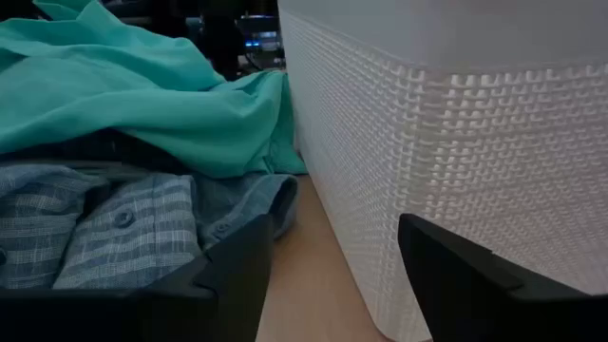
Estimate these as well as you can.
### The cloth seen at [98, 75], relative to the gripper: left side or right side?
left

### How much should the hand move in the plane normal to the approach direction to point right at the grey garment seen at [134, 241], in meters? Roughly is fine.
left: 0.12 meters; down: 0.06 meters

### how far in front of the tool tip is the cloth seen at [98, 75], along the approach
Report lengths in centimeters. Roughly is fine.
20 centimeters

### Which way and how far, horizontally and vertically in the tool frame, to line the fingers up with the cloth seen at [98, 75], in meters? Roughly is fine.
left: 0.20 meters; up: 0.04 meters

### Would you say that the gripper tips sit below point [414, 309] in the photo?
no

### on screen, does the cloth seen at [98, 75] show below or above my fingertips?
above

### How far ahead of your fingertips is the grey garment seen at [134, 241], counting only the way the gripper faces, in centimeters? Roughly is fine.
7 centimeters

